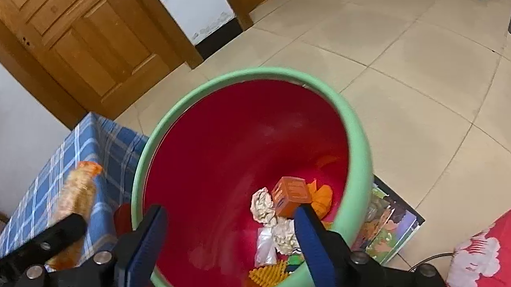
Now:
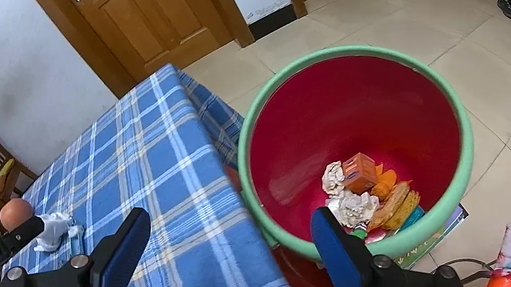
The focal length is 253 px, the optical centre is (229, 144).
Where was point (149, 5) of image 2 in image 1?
[96, 40]
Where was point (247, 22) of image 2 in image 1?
[193, 43]
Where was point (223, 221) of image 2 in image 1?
hidden
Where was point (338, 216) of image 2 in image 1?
[272, 244]
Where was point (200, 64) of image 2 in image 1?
[152, 92]
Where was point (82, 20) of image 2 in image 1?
[35, 63]
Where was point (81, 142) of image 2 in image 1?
[28, 197]
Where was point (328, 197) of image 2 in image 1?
[261, 225]
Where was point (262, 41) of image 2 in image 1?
[210, 60]
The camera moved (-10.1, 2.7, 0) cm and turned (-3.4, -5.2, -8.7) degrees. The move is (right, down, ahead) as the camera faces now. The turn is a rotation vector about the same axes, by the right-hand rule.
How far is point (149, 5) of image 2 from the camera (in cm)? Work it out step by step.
In image 1: (96, 40)
Lens distortion: too large to triangulate
Depth ≈ 144.1 cm
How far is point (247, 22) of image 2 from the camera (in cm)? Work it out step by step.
In image 1: (193, 43)
Lens distortion: too large to triangulate
Depth ≈ 149.9 cm
